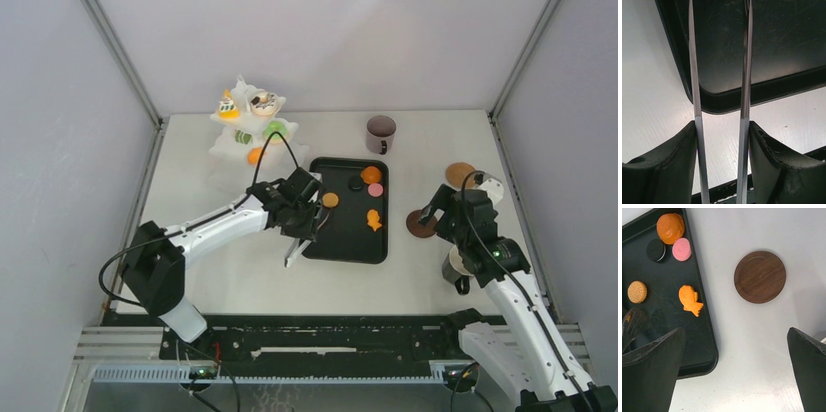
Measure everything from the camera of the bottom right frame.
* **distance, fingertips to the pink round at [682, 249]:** 272 millimeters.
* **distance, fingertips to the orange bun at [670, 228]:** 296 millimeters.
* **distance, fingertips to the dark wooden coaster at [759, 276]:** 179 millimeters.
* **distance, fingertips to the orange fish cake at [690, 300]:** 215 millimeters.
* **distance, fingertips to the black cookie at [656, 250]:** 322 millimeters.
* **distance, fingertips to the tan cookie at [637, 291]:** 329 millimeters.
